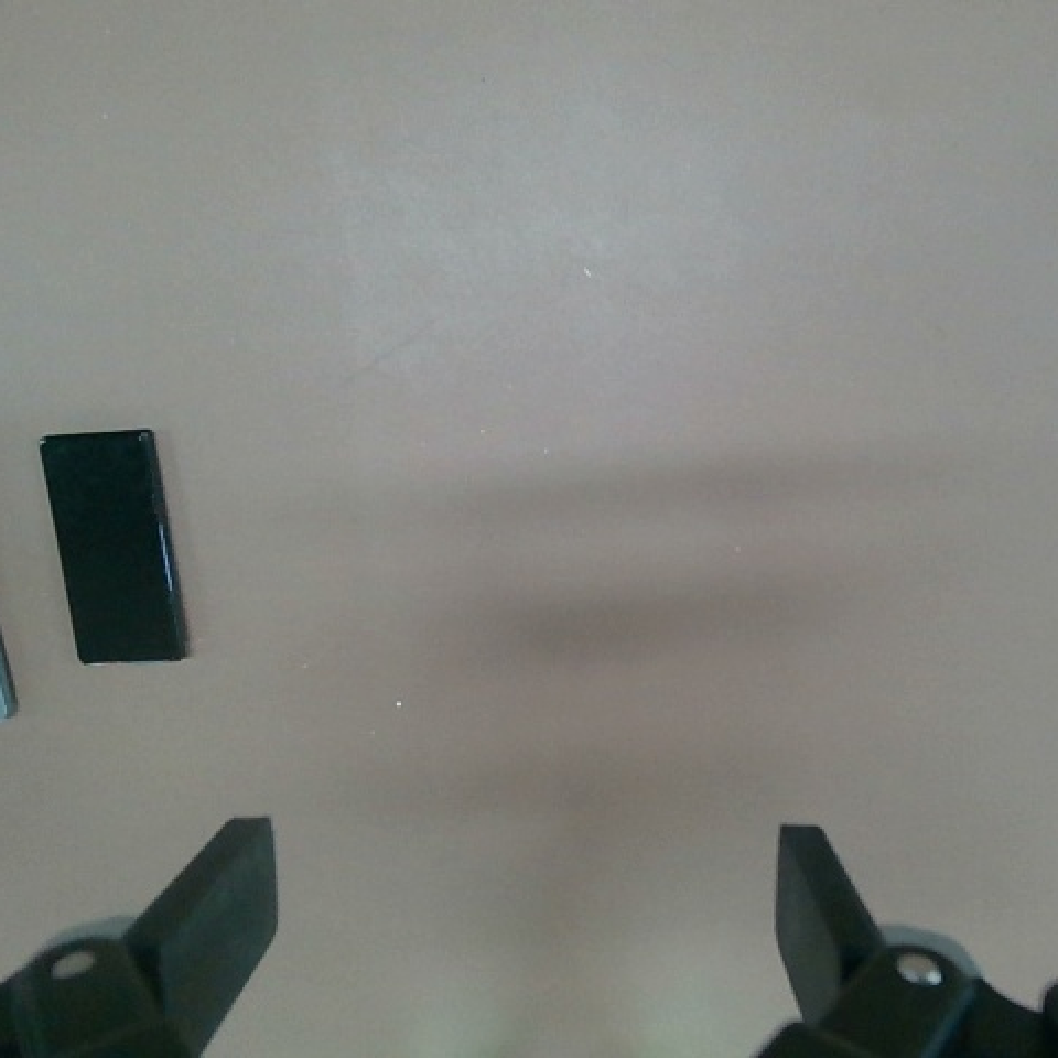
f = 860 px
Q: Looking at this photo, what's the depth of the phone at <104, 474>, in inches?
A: 21.7
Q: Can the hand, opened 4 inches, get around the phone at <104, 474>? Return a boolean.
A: True
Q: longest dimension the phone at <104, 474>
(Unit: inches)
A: 6.1
